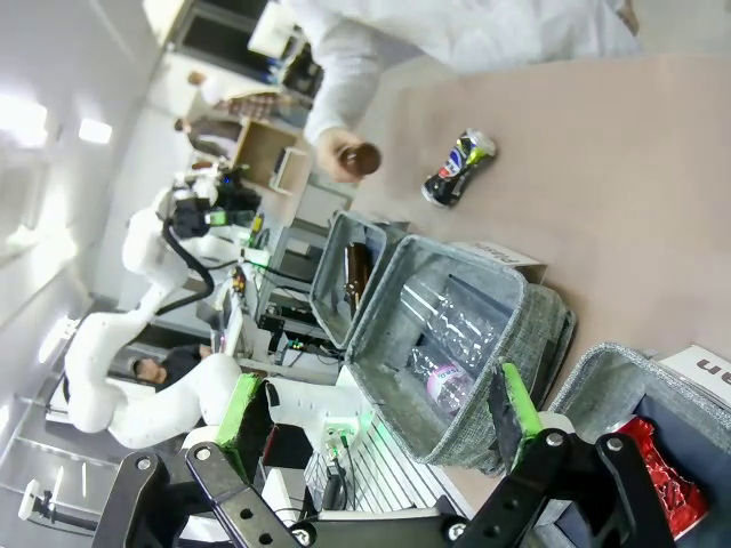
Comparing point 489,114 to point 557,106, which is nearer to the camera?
point 557,106

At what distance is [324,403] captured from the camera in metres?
0.977

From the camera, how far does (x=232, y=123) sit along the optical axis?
412.4cm

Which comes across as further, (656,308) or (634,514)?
(656,308)

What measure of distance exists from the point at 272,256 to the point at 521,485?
2.201m

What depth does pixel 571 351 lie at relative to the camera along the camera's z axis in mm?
400

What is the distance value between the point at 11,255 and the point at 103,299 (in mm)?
1772

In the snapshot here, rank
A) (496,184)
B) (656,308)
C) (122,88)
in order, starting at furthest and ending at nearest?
(122,88) → (496,184) → (656,308)

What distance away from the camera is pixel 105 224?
395.4 centimetres

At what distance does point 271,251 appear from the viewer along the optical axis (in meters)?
2.222

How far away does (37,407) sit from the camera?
2797mm

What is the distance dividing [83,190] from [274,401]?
3.622m

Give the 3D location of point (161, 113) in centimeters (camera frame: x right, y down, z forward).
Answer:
(-231.1, -190.0, 404.0)

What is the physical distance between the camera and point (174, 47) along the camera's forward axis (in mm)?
4089

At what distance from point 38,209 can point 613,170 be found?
3674 mm

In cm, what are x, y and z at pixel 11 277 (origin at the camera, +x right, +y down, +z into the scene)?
(-276.4, -3.0, 239.8)

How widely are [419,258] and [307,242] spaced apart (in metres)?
1.728

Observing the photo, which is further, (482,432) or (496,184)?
(496,184)

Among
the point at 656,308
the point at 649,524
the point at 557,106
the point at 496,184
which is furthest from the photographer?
the point at 496,184

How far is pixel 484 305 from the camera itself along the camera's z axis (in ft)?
1.748

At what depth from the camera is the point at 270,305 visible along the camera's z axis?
2439mm

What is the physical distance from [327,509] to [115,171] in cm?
428.2

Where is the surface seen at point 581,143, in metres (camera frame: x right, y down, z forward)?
(0.265, -0.171, 0.446)
